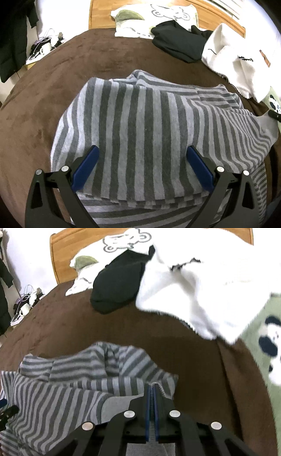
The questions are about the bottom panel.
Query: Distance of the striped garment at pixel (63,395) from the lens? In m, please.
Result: about 0.185 m
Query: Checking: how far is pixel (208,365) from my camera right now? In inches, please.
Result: about 9.0 in
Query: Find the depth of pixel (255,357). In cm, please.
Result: about 13.6 cm
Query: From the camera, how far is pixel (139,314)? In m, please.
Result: about 0.376 m
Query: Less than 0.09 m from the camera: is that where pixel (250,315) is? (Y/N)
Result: N
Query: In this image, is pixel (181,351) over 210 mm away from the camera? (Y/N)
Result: Y
